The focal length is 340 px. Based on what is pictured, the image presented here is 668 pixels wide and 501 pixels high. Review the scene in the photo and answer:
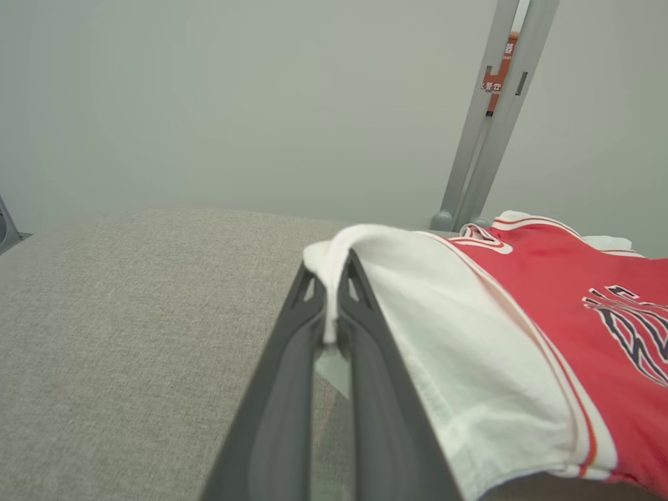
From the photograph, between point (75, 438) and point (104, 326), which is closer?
point (75, 438)

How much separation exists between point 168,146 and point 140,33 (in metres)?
0.193

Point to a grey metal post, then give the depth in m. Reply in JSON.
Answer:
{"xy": [487, 118], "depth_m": 0.578}

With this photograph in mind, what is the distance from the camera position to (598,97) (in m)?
0.539

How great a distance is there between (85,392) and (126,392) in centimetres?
2.4

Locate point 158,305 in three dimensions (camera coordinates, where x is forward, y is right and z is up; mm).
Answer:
(243, -128, -40)

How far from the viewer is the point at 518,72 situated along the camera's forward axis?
0.528m

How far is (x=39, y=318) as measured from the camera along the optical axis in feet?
0.744

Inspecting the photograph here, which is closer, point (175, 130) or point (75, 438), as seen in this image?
point (75, 438)

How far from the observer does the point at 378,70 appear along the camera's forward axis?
545mm

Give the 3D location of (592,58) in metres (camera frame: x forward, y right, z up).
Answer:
(0.508, 0.394, 0.294)

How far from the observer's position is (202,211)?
37.1cm

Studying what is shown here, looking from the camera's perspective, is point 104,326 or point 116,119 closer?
point 104,326

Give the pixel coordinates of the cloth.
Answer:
(331, 272)

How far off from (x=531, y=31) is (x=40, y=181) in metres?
0.983

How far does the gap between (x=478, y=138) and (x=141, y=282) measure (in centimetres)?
57.1

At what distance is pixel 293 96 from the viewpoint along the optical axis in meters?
0.576

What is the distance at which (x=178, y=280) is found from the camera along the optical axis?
26.5 centimetres

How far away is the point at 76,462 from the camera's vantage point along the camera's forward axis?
0.157 meters
